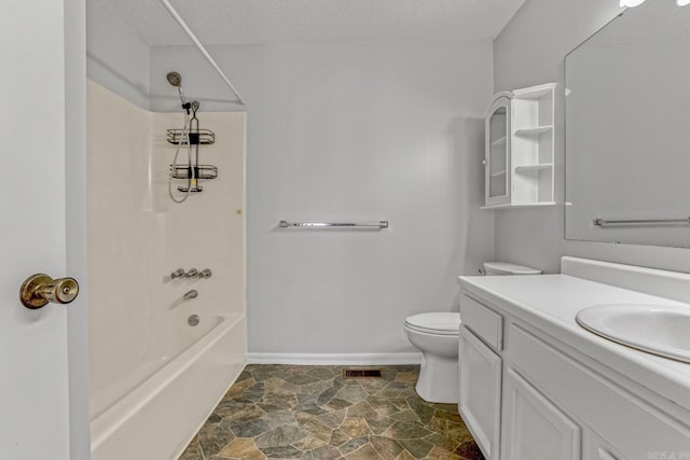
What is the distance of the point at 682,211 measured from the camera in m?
1.11

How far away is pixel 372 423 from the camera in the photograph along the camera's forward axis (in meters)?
1.71

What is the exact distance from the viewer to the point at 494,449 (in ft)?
3.87

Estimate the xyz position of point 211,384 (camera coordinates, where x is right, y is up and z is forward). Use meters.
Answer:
(-0.72, -0.84, 1.83)

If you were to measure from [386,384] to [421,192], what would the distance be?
1.32 m

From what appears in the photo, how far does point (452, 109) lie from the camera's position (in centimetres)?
241

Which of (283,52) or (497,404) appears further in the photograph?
(283,52)

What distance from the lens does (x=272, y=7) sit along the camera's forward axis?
2045mm

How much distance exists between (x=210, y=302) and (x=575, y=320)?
219 centimetres

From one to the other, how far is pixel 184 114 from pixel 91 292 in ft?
4.34

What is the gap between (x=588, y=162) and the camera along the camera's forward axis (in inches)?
60.3

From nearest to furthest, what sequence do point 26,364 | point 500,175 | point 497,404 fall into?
point 26,364 < point 497,404 < point 500,175

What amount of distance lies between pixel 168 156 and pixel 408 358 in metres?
2.23

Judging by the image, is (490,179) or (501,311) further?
(490,179)

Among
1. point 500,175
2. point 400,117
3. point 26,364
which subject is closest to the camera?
point 26,364

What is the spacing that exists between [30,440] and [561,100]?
7.29 feet

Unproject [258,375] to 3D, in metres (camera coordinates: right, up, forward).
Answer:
(-0.58, -0.98, 2.26)

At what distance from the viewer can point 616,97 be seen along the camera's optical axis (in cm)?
137

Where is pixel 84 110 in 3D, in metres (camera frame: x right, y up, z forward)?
(-0.51, 0.23, 0.66)

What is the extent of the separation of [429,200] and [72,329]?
84.6 inches

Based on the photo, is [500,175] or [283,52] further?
[283,52]

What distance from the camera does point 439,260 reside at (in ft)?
8.00

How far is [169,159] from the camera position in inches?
93.6
